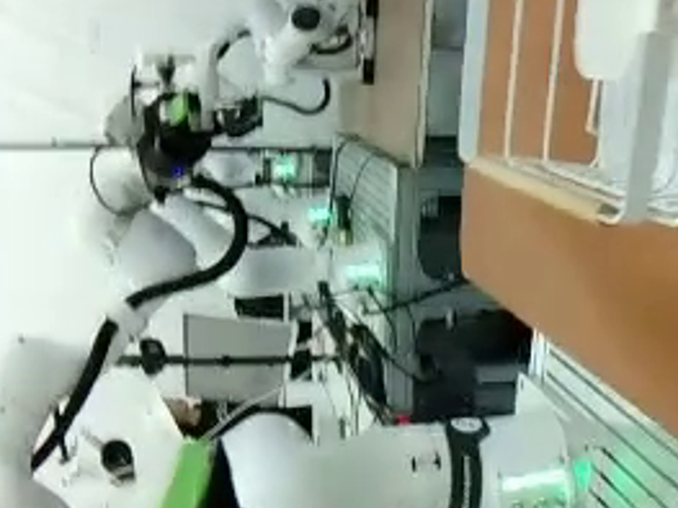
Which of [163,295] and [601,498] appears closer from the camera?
[601,498]

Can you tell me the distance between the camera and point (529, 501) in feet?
3.363

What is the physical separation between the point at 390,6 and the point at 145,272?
150.8 cm

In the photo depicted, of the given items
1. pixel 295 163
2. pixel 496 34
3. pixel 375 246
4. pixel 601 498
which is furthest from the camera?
pixel 295 163

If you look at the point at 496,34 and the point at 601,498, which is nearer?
the point at 601,498

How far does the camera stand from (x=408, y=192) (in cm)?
216.2

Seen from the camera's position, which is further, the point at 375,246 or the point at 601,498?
the point at 375,246

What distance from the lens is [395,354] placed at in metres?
2.191

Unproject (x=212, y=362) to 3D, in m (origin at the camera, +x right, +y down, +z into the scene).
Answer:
(-0.391, 0.329, 2.846)

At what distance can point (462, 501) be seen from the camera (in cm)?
105.1

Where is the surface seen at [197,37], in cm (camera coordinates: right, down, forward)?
(-56.1, -82.2, 352.8)

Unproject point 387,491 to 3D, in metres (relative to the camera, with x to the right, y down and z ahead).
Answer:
(0.051, 0.268, 1.040)

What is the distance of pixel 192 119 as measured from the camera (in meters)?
1.089

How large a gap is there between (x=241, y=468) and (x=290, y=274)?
1191 mm

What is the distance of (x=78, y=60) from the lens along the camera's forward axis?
3498mm

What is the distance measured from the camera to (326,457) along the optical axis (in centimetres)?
103.8

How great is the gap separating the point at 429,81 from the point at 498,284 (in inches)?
45.54

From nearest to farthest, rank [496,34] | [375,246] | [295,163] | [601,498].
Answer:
[601,498], [496,34], [375,246], [295,163]

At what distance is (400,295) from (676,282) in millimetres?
1495

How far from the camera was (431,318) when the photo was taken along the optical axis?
2.220m

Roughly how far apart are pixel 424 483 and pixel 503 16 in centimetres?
56.2

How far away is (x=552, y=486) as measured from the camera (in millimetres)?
1024

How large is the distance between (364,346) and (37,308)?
6.247 ft
